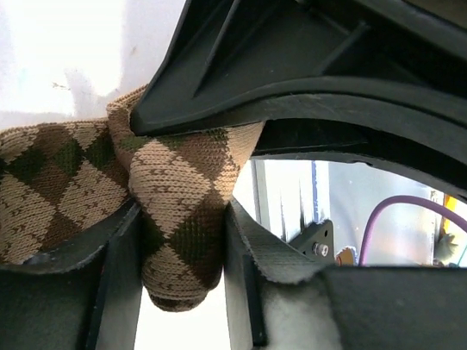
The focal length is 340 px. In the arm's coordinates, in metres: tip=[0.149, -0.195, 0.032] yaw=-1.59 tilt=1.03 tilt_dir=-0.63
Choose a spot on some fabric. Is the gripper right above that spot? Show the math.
Fabric: at (24, 189)
Where the gripper would land: (150, 189)
Gap right in the picture ~ -0.062 m
Gap up in the picture ~ 0.010 m
Picture right, in the arm's axes = (cos(yaw), sin(yaw)) = (cos(-1.59), sin(-1.59)) = (-0.019, -1.000)
Picture up, in the arm's axes = (-sin(yaw), cos(yaw)) = (1.000, -0.019)
Move = gap right * picture right + gap up * picture up = -0.062 * (-0.019, -1.000) + 0.010 * (1.000, -0.019) = (0.011, 0.062) m
Goal = tip + move = (0.149, -0.195) + (0.011, 0.062) = (0.160, -0.133) m
Length of the move = sqrt(0.011**2 + 0.062**2) = 0.063 m
Lined up (within 0.02 m)? 0.063 >= 0.02, so no
